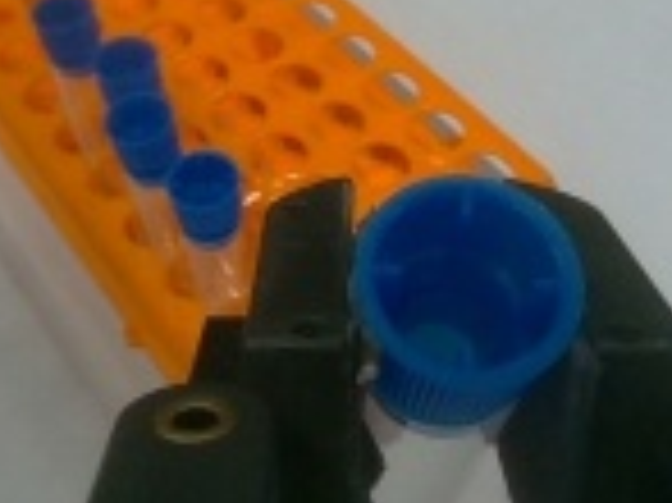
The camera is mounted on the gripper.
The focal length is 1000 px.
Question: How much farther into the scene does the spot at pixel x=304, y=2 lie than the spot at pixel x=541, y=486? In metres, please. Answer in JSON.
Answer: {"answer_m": 0.266}

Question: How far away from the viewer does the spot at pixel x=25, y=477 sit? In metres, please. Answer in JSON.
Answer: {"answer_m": 0.297}

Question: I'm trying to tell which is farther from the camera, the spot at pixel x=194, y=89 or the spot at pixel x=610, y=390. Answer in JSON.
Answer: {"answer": "spot at pixel x=194, y=89"}

